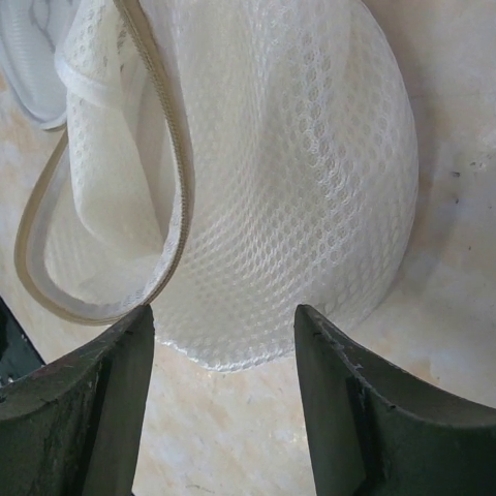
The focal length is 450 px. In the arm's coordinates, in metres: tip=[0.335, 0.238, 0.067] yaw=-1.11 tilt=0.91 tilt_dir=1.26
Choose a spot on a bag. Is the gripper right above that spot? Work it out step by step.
Bag: at (221, 206)
Spot straight below the gripper: (273, 291)
Offset right in the picture ≈ -0.026 m
Offset up in the picture ≈ 0.029 m
Picture right, in the arm's axes = (cos(yaw), sin(yaw)) = (cos(-1.11), sin(-1.11)) = (0.445, -0.896)
Picture up, in the arm's axes = (-sin(yaw), cos(yaw)) = (0.896, 0.445)
Move = offset right × picture right + offset up × picture up = -0.026 × (0.445, -0.896) + 0.029 × (0.896, 0.445) = (0.014, 0.036) m
Goal = tip + move = (0.335, 0.238) + (0.014, 0.036) = (0.349, 0.274) m
Distance to move = √(0.014² + 0.036²) = 0.039 m
Lined up (within 0.02 m)? 0.039 ≥ 0.02, so no
